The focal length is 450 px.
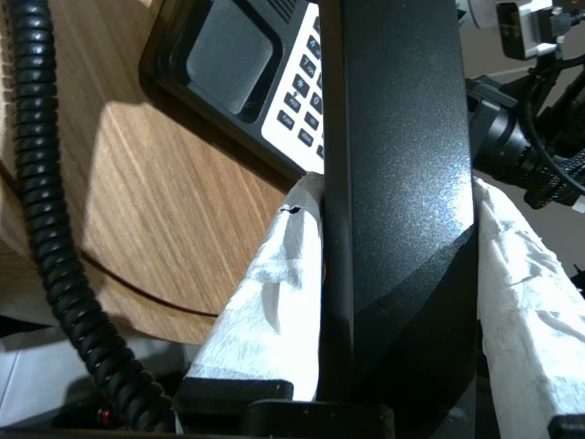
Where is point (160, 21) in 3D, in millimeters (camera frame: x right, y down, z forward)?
(-67, -103, 245)

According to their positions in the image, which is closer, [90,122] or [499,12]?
[90,122]

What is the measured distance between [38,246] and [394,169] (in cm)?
16.3

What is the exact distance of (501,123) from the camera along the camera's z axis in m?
0.328

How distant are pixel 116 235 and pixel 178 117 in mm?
73

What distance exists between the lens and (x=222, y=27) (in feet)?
0.811

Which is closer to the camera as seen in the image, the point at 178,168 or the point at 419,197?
the point at 419,197

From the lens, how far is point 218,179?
0.942 ft

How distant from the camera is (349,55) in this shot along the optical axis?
97 millimetres

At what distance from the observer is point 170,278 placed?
26.7cm

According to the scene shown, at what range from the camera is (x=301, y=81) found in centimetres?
29.2

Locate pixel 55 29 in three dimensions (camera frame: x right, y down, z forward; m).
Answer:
(-0.105, -0.086, 0.219)

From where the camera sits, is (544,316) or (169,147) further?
(169,147)

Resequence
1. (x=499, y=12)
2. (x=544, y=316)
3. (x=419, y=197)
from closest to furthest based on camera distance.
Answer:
1. (x=544, y=316)
2. (x=419, y=197)
3. (x=499, y=12)

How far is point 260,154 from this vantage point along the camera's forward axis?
0.283 metres

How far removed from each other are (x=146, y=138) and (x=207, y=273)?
87 mm

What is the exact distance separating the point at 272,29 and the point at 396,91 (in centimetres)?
19.2

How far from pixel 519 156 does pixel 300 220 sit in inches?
11.97

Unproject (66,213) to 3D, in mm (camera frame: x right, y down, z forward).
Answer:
(-95, -3, 209)

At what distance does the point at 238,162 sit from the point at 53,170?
0.371 feet

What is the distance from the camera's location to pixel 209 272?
28.8 cm

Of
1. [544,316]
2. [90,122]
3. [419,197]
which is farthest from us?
[90,122]

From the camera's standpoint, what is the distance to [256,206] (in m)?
0.311
